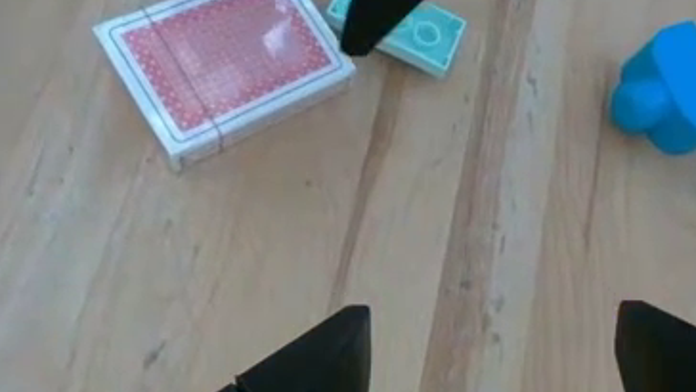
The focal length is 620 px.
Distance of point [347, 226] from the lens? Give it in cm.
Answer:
28.1
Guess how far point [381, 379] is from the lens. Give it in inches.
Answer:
10.3
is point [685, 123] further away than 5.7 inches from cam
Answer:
Yes.
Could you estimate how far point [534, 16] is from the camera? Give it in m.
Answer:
0.336
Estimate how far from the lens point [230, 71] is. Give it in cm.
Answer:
27.6
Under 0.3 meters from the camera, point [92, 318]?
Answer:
Yes.
